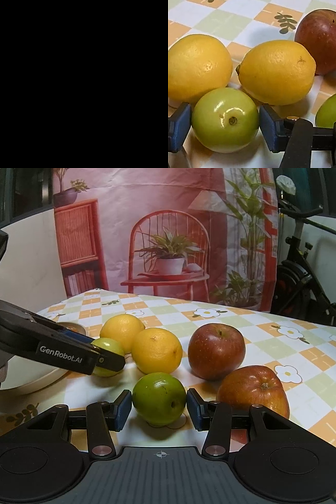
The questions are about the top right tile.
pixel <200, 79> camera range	6.7 in
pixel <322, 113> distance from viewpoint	6.8 in
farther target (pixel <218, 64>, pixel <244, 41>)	pixel <244, 41>
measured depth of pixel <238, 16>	11.8 in
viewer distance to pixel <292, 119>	4.6 in
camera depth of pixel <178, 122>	4.5 in
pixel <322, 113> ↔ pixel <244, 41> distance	5.3 in
